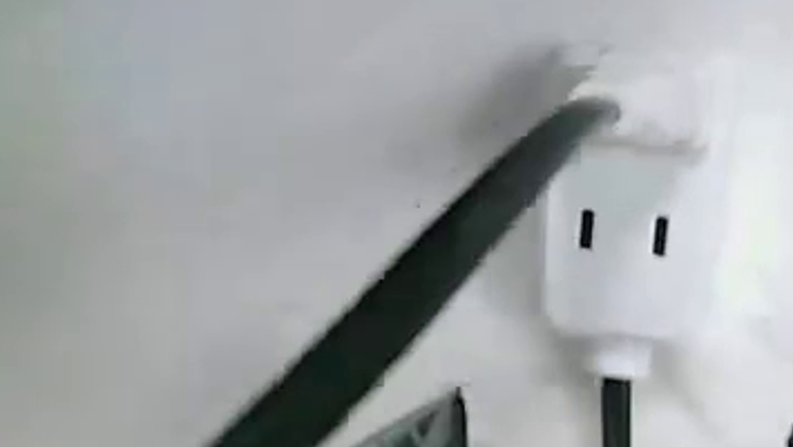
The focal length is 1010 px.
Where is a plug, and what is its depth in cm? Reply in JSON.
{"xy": [633, 220], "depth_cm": 16.5}
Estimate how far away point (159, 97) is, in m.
0.179
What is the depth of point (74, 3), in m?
0.179
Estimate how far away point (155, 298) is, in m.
0.183
